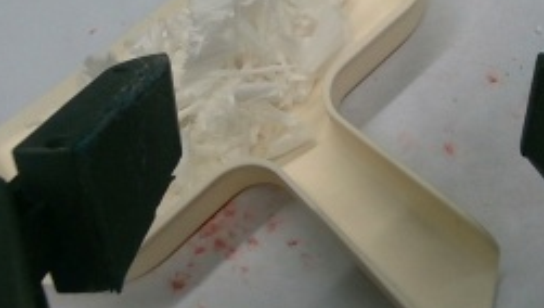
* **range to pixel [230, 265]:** 14.8 centimeters
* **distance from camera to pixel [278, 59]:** 15.6 centimeters
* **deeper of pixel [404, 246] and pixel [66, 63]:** pixel [66, 63]
